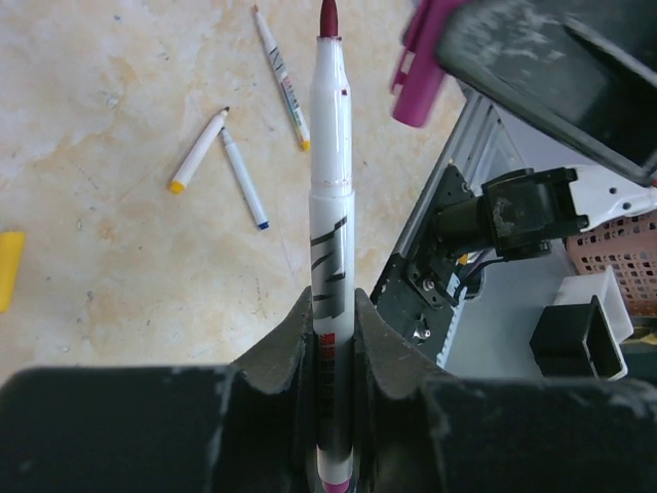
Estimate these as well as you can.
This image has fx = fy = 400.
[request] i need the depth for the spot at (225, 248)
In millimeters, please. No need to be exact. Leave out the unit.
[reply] 301
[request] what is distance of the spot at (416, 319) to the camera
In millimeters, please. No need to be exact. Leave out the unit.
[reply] 433
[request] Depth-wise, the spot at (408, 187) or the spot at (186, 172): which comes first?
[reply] spot at (186, 172)
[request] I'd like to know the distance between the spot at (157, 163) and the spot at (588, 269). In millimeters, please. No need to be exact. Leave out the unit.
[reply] 819
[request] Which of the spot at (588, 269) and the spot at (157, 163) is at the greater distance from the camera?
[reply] spot at (588, 269)
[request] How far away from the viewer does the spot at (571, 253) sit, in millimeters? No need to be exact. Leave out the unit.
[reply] 802
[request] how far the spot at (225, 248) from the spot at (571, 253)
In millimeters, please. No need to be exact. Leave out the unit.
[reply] 751
